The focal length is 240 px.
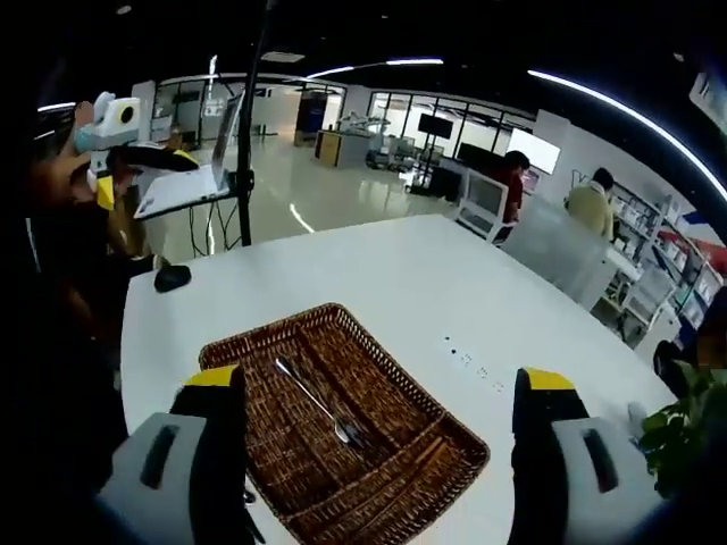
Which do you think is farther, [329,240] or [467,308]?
[329,240]

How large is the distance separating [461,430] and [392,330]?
236 mm

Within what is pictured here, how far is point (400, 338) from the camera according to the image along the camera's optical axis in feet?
1.43

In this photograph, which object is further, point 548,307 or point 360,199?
point 360,199

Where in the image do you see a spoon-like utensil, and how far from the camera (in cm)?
(324, 409), 28.6 cm

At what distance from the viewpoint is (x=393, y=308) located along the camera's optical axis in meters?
0.50

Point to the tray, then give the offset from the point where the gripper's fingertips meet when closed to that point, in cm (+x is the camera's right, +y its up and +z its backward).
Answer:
(264,335), offset (-18.6, -5.3, -20.6)

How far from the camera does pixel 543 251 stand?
88.8 centimetres

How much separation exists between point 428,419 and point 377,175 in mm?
5171

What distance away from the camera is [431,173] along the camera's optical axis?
4.46 m

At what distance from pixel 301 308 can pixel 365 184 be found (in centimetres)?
409.3

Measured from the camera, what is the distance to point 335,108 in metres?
5.39

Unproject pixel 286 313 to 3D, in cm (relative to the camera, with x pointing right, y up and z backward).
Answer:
(-17.1, -9.2, -43.0)

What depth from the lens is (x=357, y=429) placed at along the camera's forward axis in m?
0.27

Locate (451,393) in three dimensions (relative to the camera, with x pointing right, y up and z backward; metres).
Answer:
(0.130, -0.219, -0.356)

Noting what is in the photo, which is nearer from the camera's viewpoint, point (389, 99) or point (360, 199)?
point (360, 199)

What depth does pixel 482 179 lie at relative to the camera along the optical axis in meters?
1.83

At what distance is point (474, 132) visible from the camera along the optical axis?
4569 mm

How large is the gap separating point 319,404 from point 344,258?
0.39 m

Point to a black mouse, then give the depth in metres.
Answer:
[173, 277], 0.390 metres

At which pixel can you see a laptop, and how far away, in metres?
(187, 187), 0.477 metres
